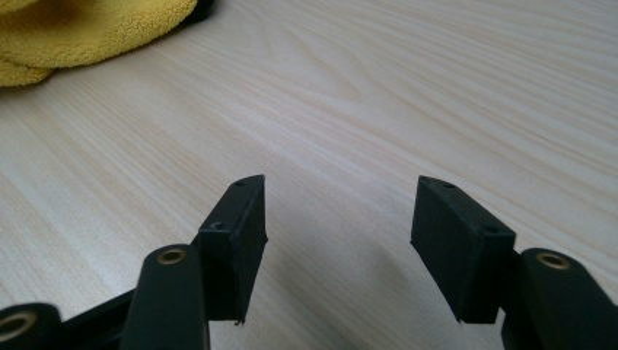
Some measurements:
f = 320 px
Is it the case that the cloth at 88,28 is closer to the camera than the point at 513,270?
No.
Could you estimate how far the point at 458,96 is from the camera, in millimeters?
163 mm.
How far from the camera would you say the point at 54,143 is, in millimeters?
147 mm.
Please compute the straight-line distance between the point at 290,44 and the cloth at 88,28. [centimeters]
11.0 cm.
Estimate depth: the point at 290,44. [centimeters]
18.3 cm.
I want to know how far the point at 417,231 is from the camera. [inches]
3.7 in.
